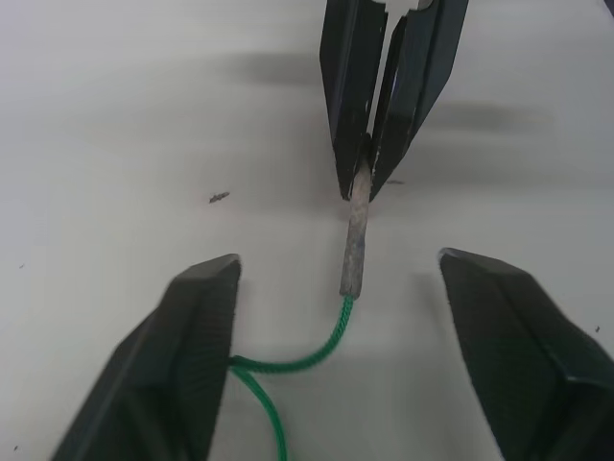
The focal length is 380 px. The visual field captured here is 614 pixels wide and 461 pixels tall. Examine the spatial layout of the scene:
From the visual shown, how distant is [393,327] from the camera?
0.318 ft

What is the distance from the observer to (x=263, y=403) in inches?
3.66

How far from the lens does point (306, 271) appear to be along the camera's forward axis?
10.6 centimetres

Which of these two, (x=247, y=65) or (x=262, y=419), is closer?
(x=262, y=419)

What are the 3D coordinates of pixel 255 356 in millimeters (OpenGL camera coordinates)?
(-13, -33, -97)

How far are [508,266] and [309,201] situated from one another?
0.193ft

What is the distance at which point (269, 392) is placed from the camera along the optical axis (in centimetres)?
9.4

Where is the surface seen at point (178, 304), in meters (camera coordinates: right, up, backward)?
(-0.023, -0.013, -0.067)

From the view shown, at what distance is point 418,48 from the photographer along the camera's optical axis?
89 millimetres

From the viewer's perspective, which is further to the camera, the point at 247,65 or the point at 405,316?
the point at 247,65

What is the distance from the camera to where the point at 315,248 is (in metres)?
0.109

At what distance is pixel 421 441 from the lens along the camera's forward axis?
85 millimetres

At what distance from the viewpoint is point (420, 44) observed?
0.290 ft

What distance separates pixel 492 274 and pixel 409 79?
5.0 cm

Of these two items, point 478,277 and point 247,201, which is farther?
point 247,201

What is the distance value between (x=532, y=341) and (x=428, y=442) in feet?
0.128

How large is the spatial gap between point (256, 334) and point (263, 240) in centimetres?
2.8

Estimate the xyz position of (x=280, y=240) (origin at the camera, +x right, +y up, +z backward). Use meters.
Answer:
(-0.008, -0.003, -0.112)

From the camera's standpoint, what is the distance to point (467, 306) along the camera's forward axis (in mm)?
84

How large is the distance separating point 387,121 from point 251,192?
1.93 inches
